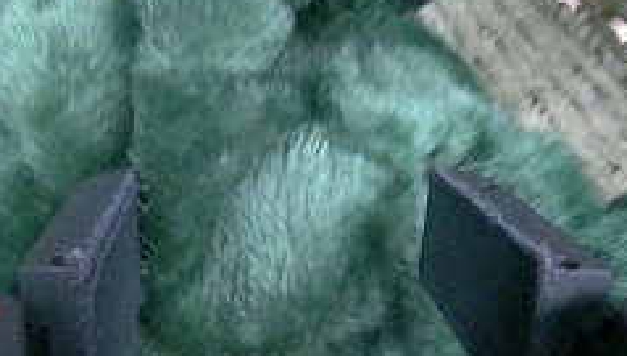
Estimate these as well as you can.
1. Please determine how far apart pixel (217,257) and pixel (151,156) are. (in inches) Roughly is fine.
1 inch
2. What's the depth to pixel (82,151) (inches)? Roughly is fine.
4 inches
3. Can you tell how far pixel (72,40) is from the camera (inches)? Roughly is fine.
4 inches
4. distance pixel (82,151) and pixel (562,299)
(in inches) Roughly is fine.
3 inches
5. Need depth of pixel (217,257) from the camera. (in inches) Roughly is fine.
4 inches
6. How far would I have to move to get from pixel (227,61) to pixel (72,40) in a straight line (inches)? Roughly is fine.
1 inch
